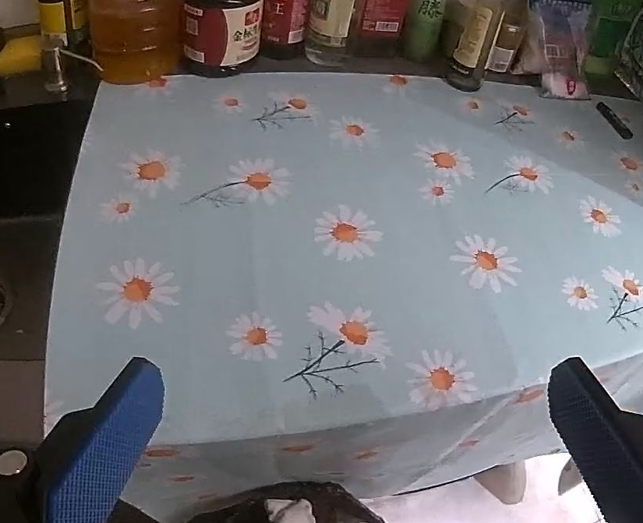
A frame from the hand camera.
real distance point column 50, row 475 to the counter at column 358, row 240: 36.1 cm
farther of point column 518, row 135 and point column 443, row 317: Point column 518, row 135
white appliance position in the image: Not in this picture
